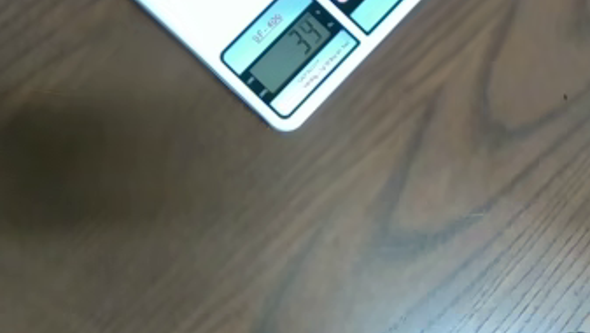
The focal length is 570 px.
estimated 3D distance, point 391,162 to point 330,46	7.9 cm
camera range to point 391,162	34.9 cm
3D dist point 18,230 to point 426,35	27.8 cm
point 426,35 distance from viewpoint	36.5 cm
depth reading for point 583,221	34.5 cm
